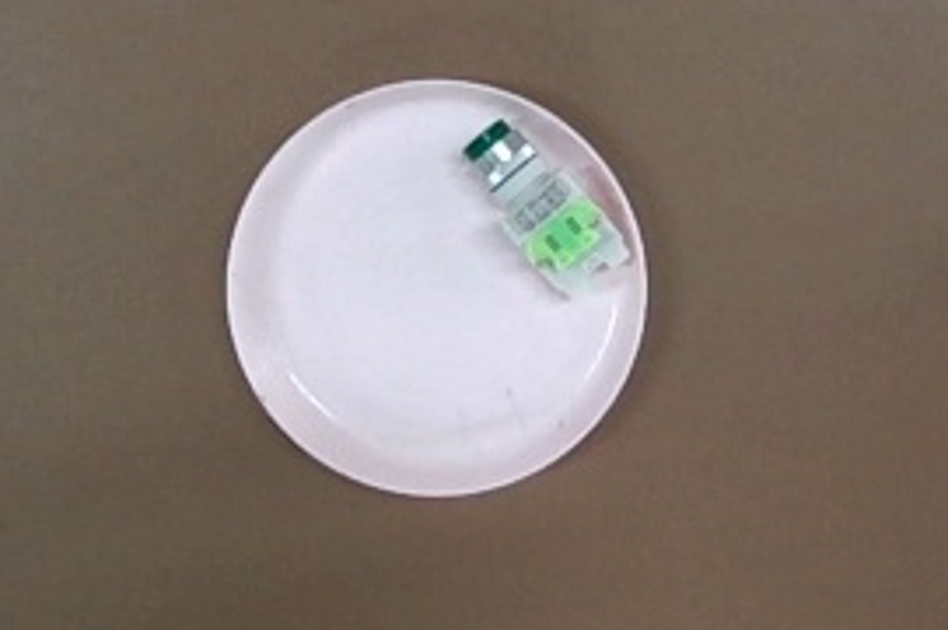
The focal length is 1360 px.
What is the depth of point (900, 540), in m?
0.627
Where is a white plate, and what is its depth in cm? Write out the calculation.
Position in the image: (407, 348)
Edge pixels: (229, 288), (645, 288)
Span in pixels = 645 - 229 = 416 px
True span ≈ 18.5 cm
Depth = focal length · true span / span in pixels = 1360 · 18.5 / 416 = 60.5 cm
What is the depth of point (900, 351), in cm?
62.3
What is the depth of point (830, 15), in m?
0.615
